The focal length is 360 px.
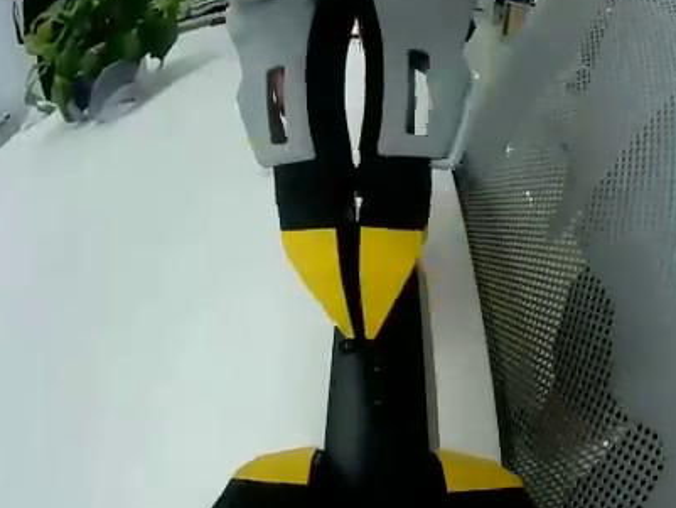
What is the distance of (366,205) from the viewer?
0.113 metres

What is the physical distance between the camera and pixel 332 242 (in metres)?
0.119

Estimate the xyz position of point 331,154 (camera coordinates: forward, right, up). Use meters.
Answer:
(0.115, -0.003, 0.033)

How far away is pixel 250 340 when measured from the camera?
164 mm

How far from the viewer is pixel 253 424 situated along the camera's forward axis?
0.440 feet

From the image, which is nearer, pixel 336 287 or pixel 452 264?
pixel 336 287

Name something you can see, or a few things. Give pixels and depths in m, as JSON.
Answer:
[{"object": "black remote control", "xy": [373, 449], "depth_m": 0.110}]

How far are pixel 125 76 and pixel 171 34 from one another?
152 millimetres

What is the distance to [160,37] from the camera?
508 mm

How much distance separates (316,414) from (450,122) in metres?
0.120

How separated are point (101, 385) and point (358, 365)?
13.8 cm

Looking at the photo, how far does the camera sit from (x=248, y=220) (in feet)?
0.751

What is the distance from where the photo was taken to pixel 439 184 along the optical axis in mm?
237

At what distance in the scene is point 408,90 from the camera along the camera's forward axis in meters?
0.098

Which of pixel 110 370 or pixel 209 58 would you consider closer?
pixel 110 370

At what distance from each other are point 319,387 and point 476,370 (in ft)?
0.224

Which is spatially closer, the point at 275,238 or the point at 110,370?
the point at 110,370

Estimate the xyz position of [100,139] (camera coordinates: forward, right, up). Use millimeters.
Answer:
(404, -341, 165)
